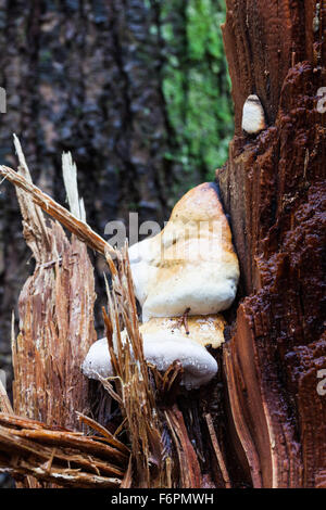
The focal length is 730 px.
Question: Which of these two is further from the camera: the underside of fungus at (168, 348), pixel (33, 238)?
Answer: pixel (33, 238)

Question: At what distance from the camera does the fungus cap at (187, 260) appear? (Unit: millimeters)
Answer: 591

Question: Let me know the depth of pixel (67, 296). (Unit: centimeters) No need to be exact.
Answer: 64

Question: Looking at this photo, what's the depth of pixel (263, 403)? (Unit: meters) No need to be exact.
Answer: 0.53

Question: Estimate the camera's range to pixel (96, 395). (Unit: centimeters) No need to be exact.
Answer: 59

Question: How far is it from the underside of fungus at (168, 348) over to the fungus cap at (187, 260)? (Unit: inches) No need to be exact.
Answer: 4

